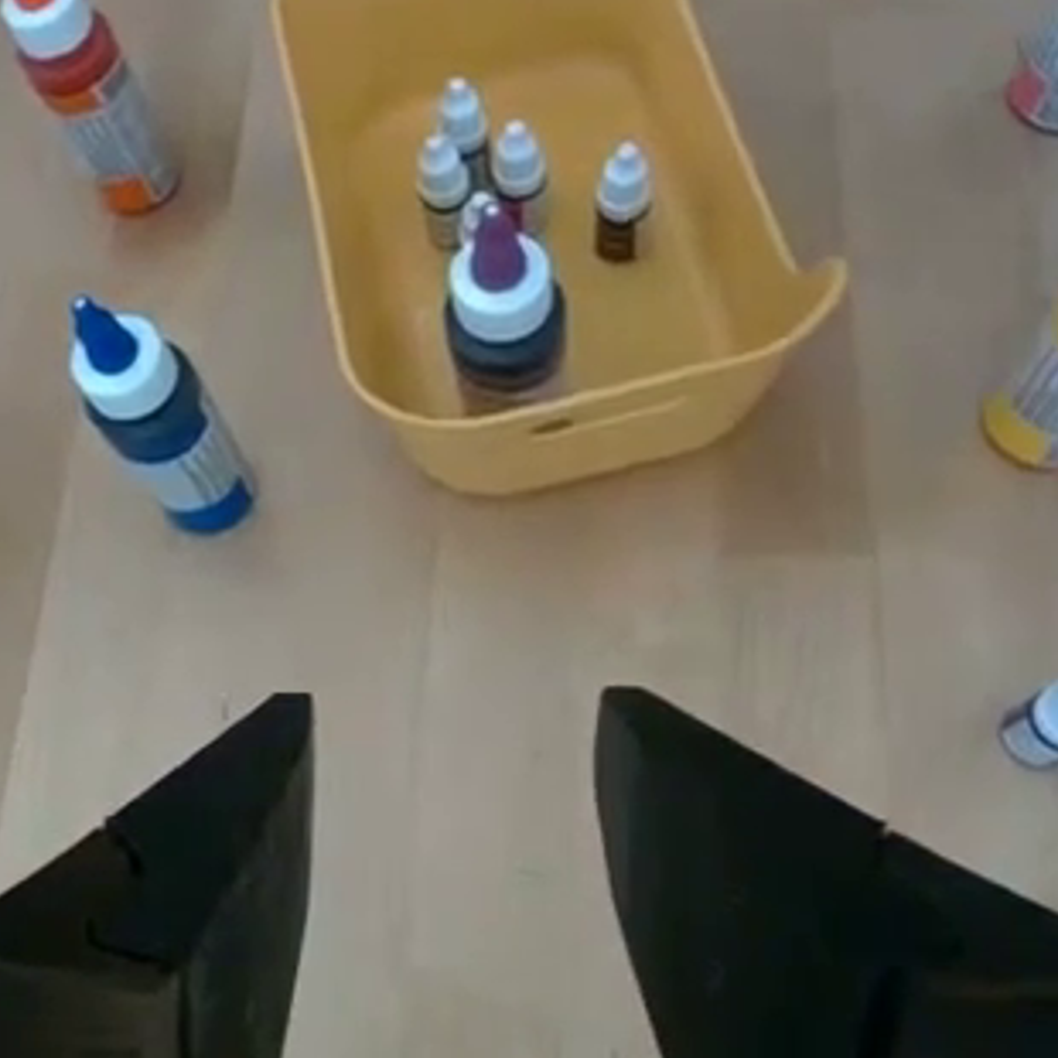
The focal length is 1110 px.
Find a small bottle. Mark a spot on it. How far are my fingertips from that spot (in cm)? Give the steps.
Where the fingertips would meet: pixel (468, 747), depth ≈ 11.0 cm
Small bottle: pixel (145, 404), depth ≈ 31.7 cm
Ahead = object depth - fingertip depth = 31.7 - 11.0 = 20.7 cm
Right of the fingertips ≈ -7.3 cm
Down from the fingertips ≈ -6.2 cm
Distance = √(ahead² + right² + down²) = √(20.7² + (-7.3)² + (-6.2)²) = 22.8 cm
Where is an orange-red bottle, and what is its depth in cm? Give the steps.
Position in the image: (76, 69)
Edge pixels: (34, 90), (116, 49)
Size in pixels = √((116 - 34)² + (90 - 49)²) = 92 px
True size ≈ 3.3 cm
Depth = focal length × true size / size in pixels = 1110 × 3.3 / 92 = 39.8 cm
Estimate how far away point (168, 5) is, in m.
0.50
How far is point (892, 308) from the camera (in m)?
0.38
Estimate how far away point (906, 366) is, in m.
0.37
